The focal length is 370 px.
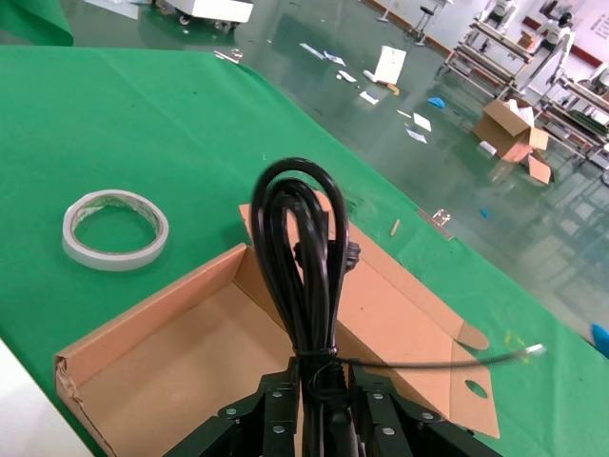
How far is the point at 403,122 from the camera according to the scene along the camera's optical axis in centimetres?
347.6

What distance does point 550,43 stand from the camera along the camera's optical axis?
18.858 feet

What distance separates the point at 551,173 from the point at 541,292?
2681 millimetres

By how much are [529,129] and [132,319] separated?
4.131 meters

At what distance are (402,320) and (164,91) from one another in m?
0.480

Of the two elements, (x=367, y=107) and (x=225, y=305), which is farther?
(x=367, y=107)

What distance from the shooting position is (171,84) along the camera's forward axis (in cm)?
59.8

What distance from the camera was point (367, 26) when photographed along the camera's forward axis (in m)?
5.700

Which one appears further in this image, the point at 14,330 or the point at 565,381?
the point at 565,381

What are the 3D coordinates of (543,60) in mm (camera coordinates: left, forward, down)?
(-3783, 5877, -2717)

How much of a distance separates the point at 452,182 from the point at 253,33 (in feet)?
7.153

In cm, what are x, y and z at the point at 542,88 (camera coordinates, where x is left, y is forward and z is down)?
(-388.3, 605.9, -234.7)

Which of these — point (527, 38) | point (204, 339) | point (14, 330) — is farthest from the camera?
point (527, 38)

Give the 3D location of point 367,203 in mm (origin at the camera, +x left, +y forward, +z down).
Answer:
(-99, 607, -45)

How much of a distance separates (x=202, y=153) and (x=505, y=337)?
0.492 meters

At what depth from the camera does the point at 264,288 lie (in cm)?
36.3

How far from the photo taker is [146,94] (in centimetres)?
54.3

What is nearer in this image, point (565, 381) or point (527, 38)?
point (565, 381)

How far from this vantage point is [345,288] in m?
0.398

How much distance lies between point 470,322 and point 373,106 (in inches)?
125.01

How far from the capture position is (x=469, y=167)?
3432 mm

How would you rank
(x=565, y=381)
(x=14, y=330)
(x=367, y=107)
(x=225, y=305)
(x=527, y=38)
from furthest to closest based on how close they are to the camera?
(x=527, y=38) → (x=367, y=107) → (x=565, y=381) → (x=225, y=305) → (x=14, y=330)

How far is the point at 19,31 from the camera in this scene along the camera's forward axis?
1128mm
